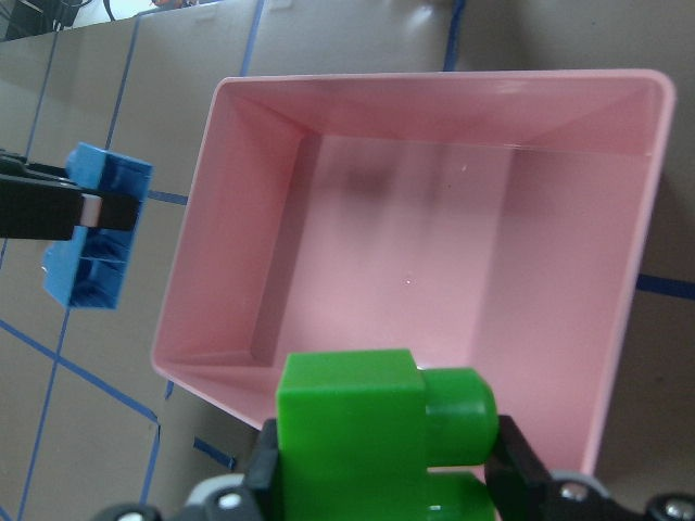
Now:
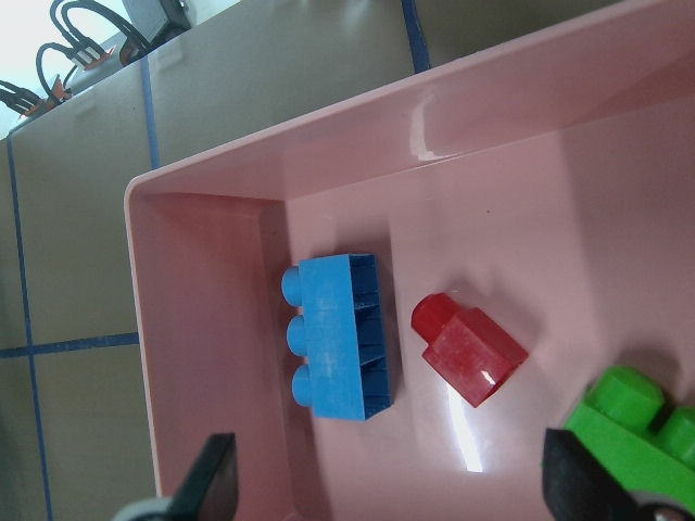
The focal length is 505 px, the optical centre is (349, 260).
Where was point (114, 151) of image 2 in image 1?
[215, 57]
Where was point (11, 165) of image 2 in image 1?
[132, 39]
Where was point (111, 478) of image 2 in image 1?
[125, 297]
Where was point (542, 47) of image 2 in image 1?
[486, 83]
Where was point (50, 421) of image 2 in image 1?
hidden
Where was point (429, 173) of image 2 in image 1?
[424, 149]
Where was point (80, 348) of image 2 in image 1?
hidden
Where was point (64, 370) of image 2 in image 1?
hidden
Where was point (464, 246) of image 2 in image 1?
[426, 206]
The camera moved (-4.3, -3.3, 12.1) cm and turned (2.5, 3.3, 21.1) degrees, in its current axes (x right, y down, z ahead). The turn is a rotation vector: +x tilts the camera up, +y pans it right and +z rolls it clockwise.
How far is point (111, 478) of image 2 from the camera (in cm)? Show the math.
Same point in image 1: (125, 297)
Lens distortion: small
Without the rotation = (125, 297) rotated by (-2.5, -3.3, -21.1) degrees = (122, 406)
Parallax in y = 406 - 478 = -72 px
Pixels from centre = 406 - 260 = 146 px
Depth = (focal length * move down - pixels from centre * move ahead) / parallax = (505 * (-3.3) - 146 * 12.1) / (-72) = (-1666.5 - 1766.6) / (-72) = -3433.1 / (-72) = 47.7 cm
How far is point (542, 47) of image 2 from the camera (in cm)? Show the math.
Same point in image 1: (486, 83)
Lens distortion: small
Without the rotation = (486, 83) rotated by (-2.5, -3.3, -21.1) degrees = (387, 77)
Parallax in x = 387 - 542 = -155 px
Pixels from centre = 387 - 349 = 38 px
Depth = (focal length * move right - pixels from centre * move ahead) / parallax = (505 * (-4.3) - 38 * 12.1) / (-155) = (-2171.5 - 459.8) / (-155) = -2631.3 / (-155) = 17.0 cm
